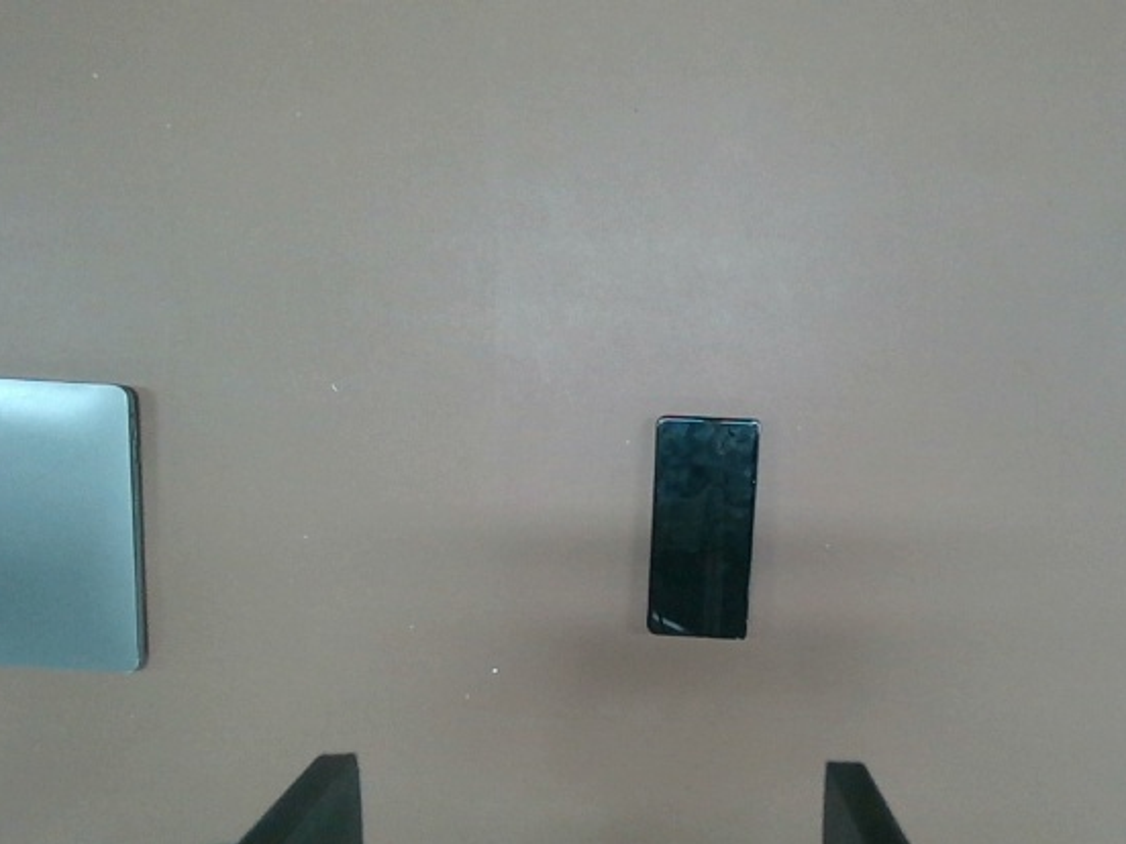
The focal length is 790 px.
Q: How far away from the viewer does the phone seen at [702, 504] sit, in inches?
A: 22.1
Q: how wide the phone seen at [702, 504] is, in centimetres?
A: 6.9
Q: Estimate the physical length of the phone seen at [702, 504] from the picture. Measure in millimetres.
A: 156
